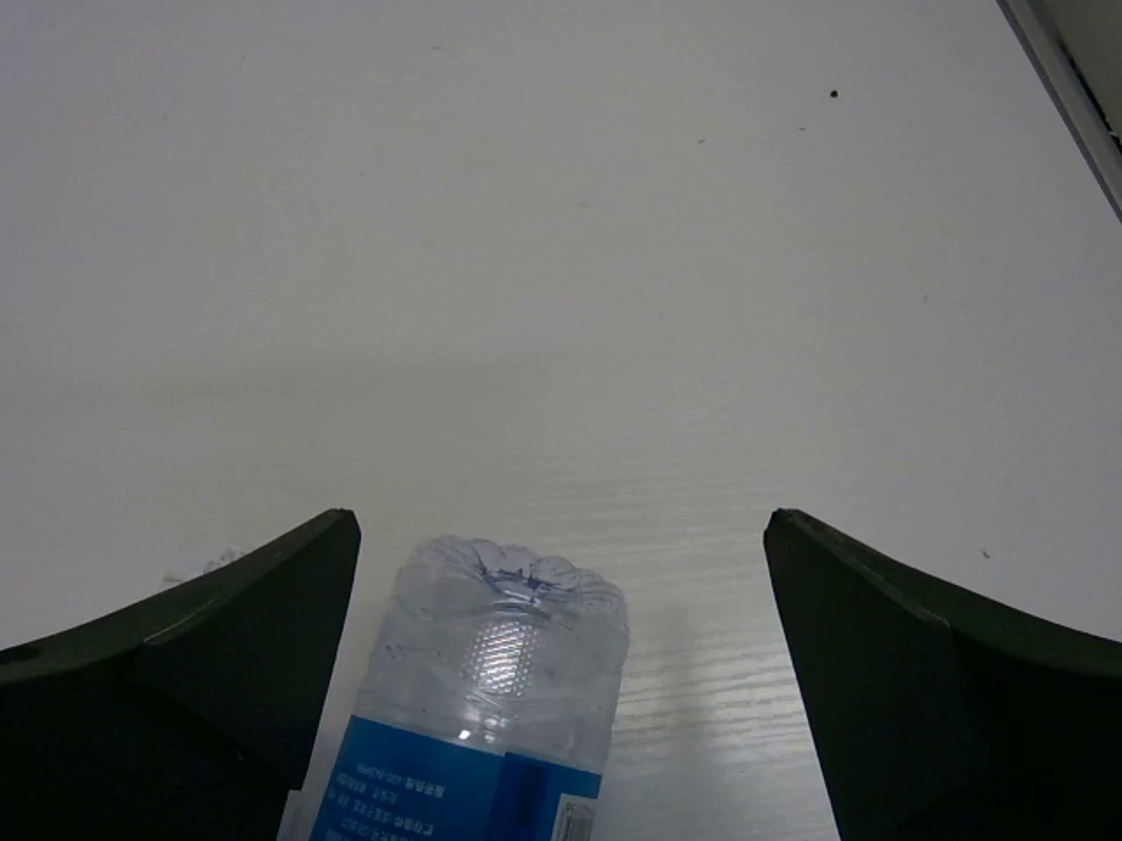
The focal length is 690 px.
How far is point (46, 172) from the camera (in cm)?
28.5
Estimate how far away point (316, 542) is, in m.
0.126
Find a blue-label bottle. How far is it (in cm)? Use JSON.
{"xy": [500, 685], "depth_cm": 15.1}
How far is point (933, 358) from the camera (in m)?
0.250
